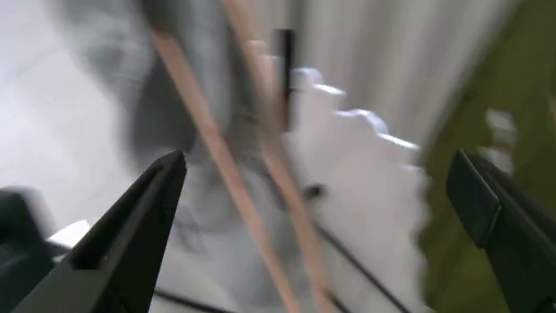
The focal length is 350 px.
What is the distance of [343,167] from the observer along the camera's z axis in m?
1.44

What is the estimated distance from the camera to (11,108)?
1.56 meters

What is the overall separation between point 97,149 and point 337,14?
1.12 meters

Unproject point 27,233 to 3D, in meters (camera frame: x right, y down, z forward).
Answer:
(-0.335, 0.103, 0.472)

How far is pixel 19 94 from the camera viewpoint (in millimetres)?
1620

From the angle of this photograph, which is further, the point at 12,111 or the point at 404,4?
the point at 12,111

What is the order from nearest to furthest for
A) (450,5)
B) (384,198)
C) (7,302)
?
(7,302) → (450,5) → (384,198)

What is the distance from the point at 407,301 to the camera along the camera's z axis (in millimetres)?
1074

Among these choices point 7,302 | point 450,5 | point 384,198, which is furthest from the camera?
point 384,198

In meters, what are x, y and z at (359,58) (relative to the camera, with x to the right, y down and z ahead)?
(0.342, -0.407, 1.444)

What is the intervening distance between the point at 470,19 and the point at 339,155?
687mm

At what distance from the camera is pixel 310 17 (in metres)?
1.56

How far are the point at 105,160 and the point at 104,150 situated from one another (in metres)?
0.05

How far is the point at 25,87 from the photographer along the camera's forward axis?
1650 mm

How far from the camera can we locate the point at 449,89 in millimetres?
1183

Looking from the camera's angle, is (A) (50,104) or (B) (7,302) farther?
(A) (50,104)

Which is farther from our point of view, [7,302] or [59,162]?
[59,162]

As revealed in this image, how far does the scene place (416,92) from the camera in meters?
1.32

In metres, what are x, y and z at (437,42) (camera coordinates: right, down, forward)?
(0.531, -0.378, 1.147)

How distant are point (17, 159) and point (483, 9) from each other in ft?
5.59

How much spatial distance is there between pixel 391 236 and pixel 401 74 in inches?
24.33

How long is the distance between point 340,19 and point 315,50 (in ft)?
0.80

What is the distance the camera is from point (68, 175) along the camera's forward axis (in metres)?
1.35
